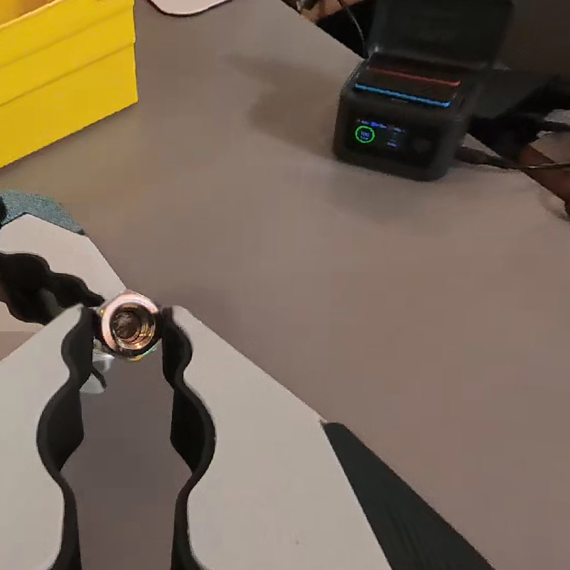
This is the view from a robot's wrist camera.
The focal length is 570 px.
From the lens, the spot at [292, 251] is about 38.6 centimeters away.
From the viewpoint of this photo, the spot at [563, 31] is 50.1 centimeters away.
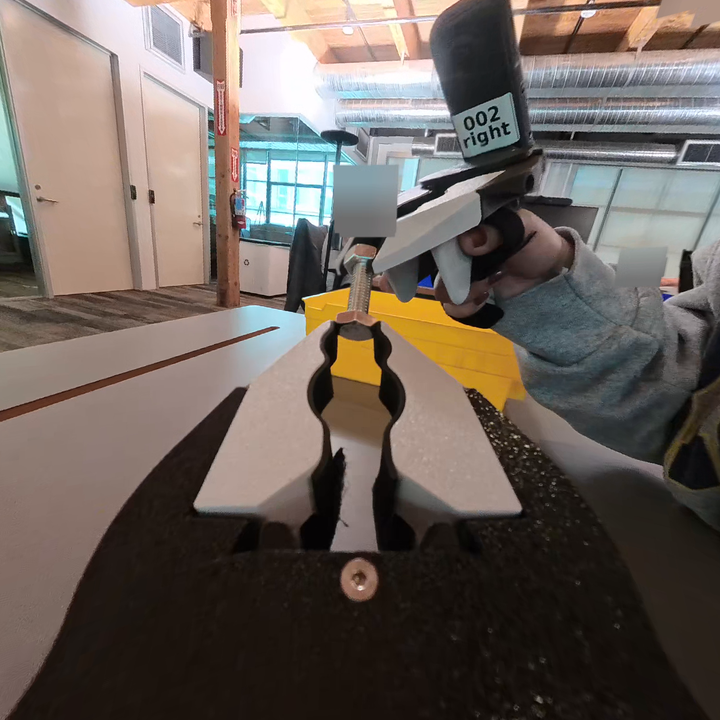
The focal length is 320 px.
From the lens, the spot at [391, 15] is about 337.5 centimeters away.
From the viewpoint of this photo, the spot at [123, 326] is 259.0 centimeters away.
